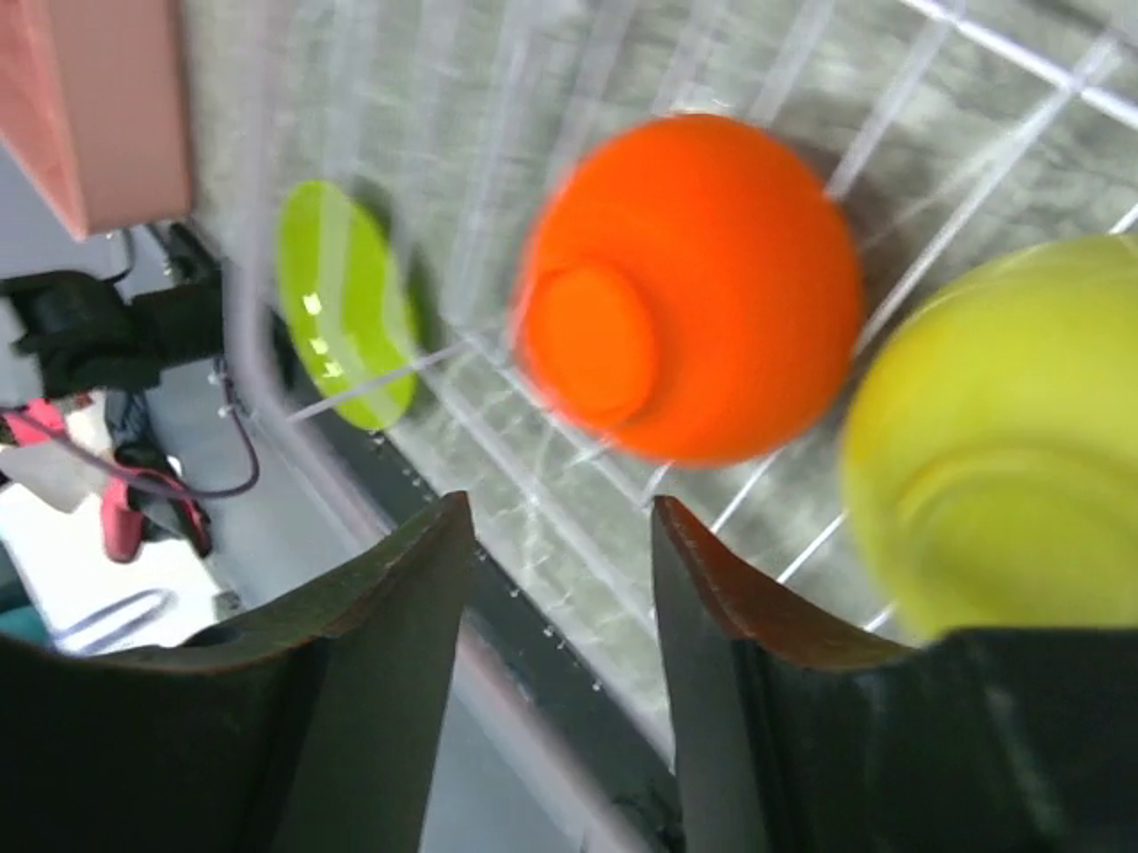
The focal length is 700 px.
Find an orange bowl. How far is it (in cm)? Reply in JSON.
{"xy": [689, 302], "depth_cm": 17.9}
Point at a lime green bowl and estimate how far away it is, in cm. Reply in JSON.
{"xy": [989, 443], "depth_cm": 13.1}
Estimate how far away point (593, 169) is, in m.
0.205
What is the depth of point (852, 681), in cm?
4.2
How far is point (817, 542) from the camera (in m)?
0.261
